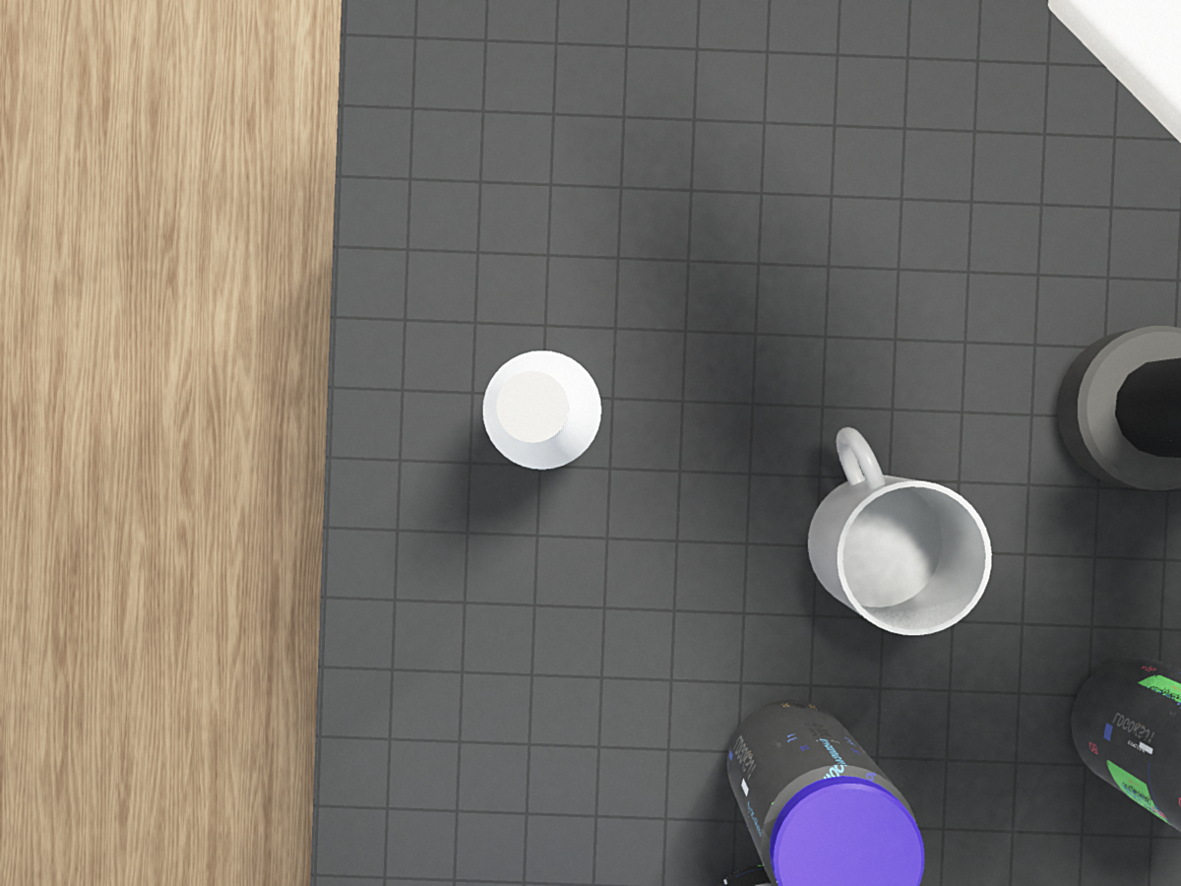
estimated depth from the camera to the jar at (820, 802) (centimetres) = 50.9
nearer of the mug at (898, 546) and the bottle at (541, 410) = bottle
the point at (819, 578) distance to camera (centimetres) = 65.4
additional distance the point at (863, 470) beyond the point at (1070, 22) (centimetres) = 32.2
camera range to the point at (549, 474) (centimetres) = 65.8
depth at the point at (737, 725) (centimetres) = 66.2
